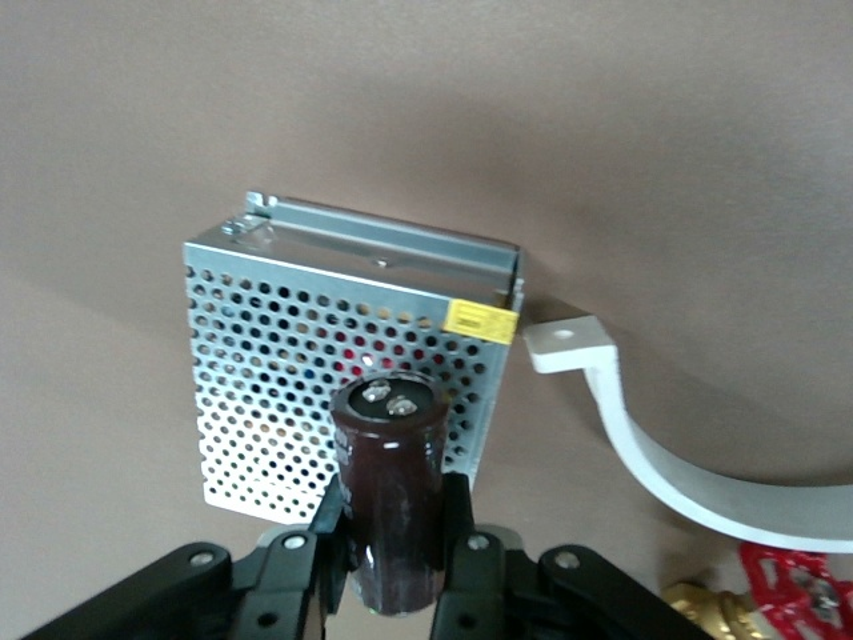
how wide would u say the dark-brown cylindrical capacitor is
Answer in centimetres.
About 2.5 centimetres
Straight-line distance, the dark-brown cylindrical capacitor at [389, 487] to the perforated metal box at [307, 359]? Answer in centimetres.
About 5.7 centimetres
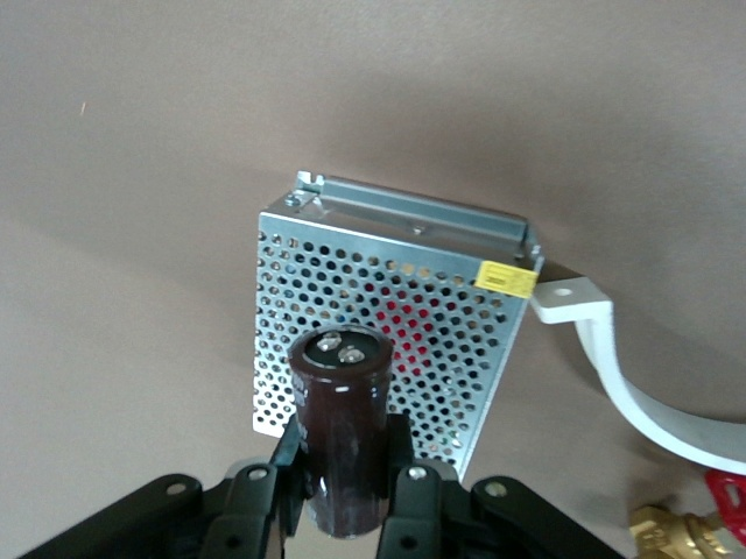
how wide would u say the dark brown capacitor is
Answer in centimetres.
About 2.6 centimetres
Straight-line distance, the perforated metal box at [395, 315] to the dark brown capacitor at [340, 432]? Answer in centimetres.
About 5.6 centimetres
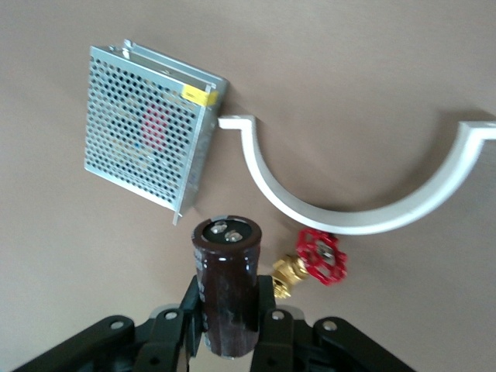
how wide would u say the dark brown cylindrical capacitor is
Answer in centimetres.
About 2.6 centimetres
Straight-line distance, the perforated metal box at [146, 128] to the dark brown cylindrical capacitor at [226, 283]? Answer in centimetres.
About 16.4 centimetres
